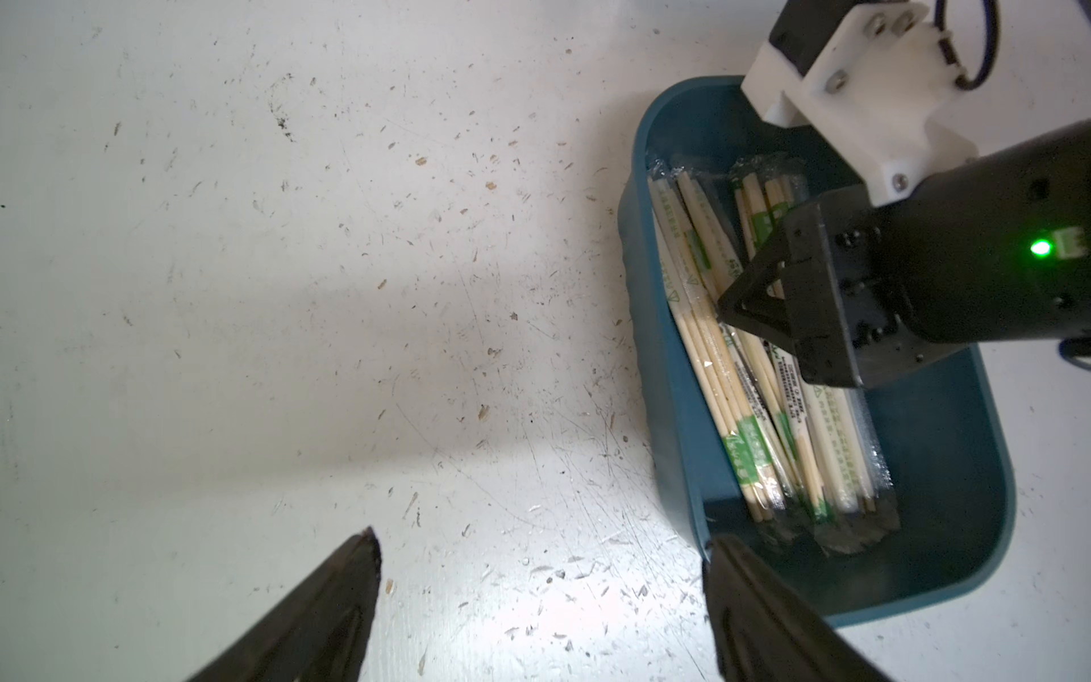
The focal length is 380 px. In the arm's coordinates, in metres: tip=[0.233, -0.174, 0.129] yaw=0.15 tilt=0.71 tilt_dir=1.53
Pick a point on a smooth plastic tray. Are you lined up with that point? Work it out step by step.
Smooth plastic tray: pixel (933, 413)
Where the gripper would land if it went straight down: (509, 488)
Gap right in the image ≈ 0.224 m
Gap up in the image ≈ 0.037 m
Image right, in the arm's axes = (cos(yaw), sin(yaw)) = (cos(0.15), sin(0.15)) = (0.989, 0.149)
Image up, in the arm's axes = (-sin(yaw), cos(yaw)) = (-0.149, 0.989)
Move = gap right × image right + gap up × image up = 0.224 × (0.989, 0.149) + 0.037 × (-0.149, 0.989) = (0.216, 0.070) m
Goal = tip + move = (0.233, -0.174) + (0.216, 0.070) = (0.449, -0.104) m
Distance to move = √(0.216² + 0.070²) = 0.227 m
Lined up (within 0.02 m)? 0.227 ≥ 0.02, so no
